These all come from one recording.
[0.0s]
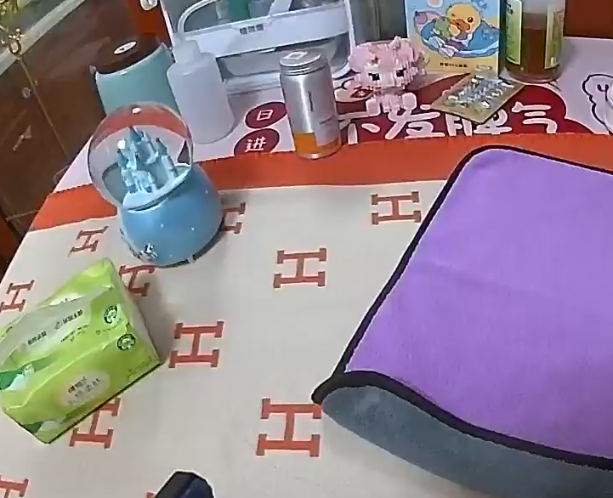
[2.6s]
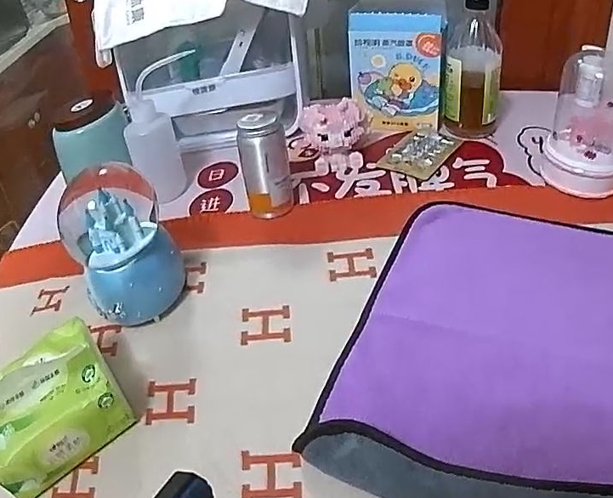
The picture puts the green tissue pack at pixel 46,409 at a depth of 36.1 cm.
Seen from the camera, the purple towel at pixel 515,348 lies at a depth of 40.5 cm.
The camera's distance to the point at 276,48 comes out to 65.6 cm.
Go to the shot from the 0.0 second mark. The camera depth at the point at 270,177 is 56.1 cm.
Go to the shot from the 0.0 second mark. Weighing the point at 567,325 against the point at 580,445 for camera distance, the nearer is the point at 580,445.
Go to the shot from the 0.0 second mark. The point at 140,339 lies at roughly 39.1 cm from the camera.
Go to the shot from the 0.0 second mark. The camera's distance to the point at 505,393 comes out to 32.7 cm.
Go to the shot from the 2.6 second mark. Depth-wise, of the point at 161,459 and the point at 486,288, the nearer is the point at 161,459.
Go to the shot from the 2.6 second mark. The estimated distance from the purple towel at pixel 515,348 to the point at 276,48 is 48.1 cm.
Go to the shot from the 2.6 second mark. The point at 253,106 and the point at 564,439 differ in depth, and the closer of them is the point at 564,439.
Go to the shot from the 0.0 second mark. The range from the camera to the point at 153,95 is 62.1 cm.
